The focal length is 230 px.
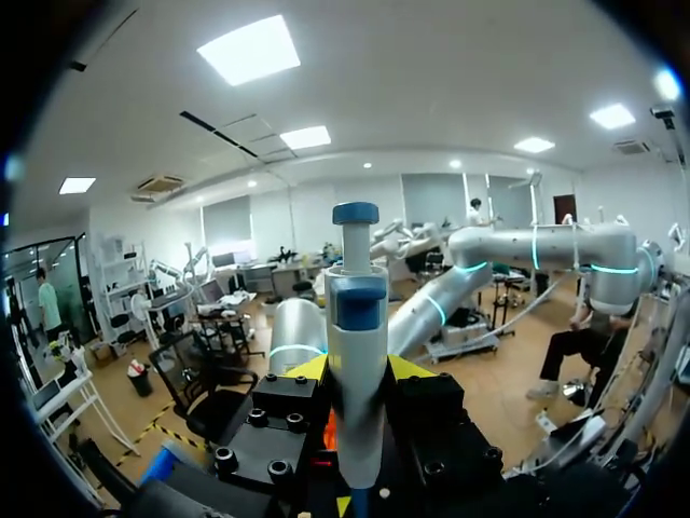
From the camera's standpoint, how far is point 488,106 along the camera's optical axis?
177.9 centimetres

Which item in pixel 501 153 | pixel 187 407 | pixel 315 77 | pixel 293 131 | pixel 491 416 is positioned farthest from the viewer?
pixel 501 153

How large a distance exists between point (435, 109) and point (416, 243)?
70.25 inches

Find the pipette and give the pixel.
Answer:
[356, 313]

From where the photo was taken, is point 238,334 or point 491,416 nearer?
point 491,416

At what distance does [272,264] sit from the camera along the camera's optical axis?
4.352 metres

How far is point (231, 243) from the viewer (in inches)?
208.01

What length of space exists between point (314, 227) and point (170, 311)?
356.9cm

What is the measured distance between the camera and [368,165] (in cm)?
412.6

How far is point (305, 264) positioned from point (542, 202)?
4978 mm

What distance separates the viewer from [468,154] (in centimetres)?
345.2

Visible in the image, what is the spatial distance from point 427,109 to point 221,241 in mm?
5538

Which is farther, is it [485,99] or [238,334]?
[238,334]

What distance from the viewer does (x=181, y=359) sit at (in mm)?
1904

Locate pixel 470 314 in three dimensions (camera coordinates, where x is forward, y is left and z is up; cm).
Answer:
(220.2, -122.4, -47.4)

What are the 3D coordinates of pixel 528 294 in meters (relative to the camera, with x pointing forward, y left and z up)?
(3.224, -3.082, -0.426)

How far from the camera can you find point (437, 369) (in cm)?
188.9

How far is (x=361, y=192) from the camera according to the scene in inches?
198.54
